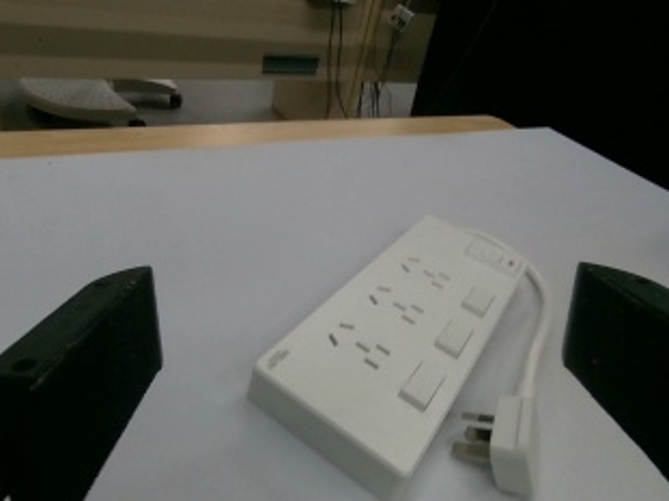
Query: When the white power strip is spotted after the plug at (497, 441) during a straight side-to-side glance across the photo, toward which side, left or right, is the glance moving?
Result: left
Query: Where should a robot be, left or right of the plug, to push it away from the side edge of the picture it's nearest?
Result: right
